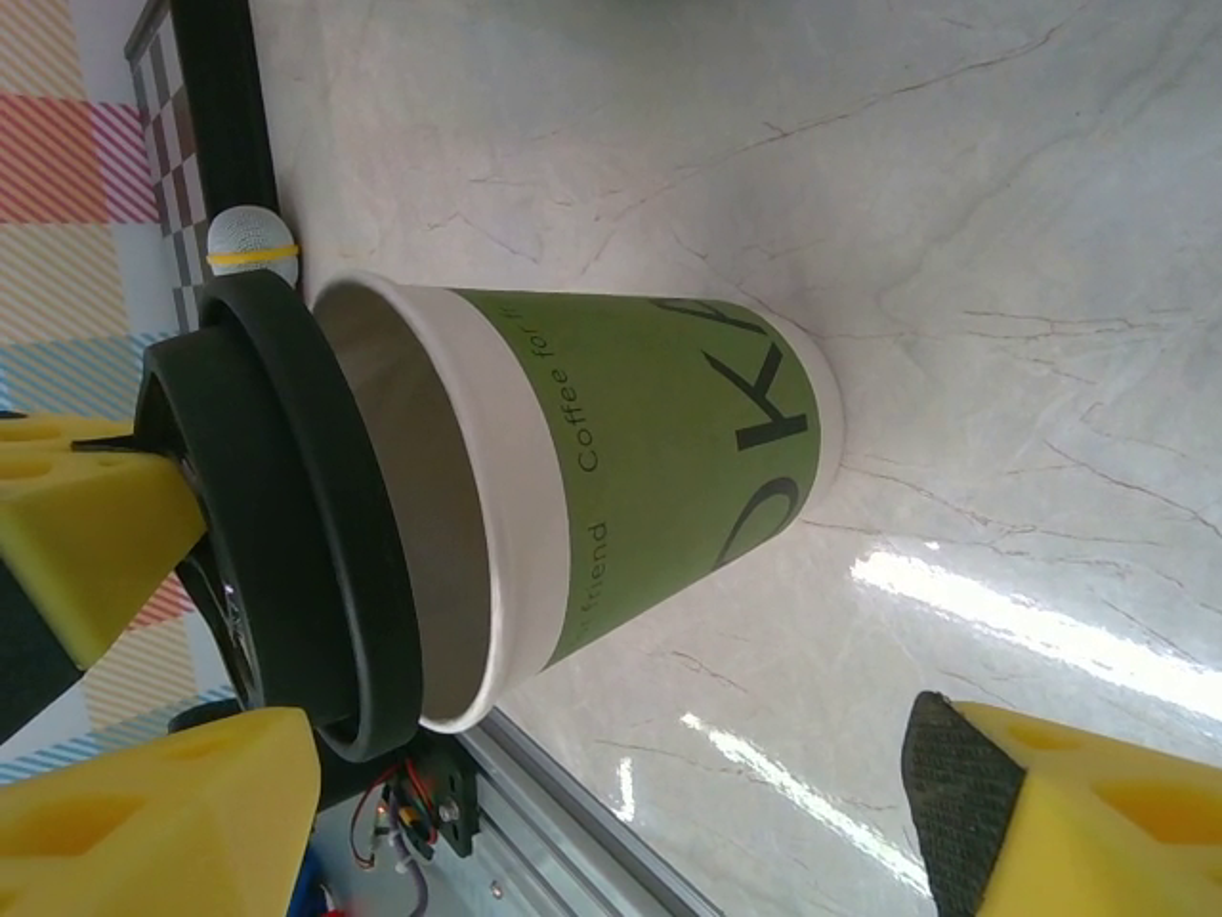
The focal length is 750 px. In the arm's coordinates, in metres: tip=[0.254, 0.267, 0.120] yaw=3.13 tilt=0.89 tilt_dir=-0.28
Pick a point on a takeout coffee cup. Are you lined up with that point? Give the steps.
Takeout coffee cup: pixel (650, 461)
Where the gripper would land if lowered vertically: (1007, 537)
Offset right in the image ≈ -0.031 m
Offset up in the image ≈ 0.025 m
Image right, in the arm's axes = (cos(yaw), sin(yaw)) = (cos(3.13), sin(3.13)) = (-1.000, 0.012)
Image up, in the arm's axes = (-sin(yaw), cos(yaw)) = (-0.012, -1.000)
Move = offset right · image right + offset up · image up = -0.031 · (-1.000, 0.012) + 0.025 · (-0.012, -1.000) = (0.031, -0.025) m
New position = tip + move = (0.254, 0.267) + (0.031, -0.025) = (0.285, 0.242) m
Distance to move = √(0.031² + (-0.025)²) = 0.040 m
Lined up (within 0.02 m)? 0.040 ≥ 0.02, so no
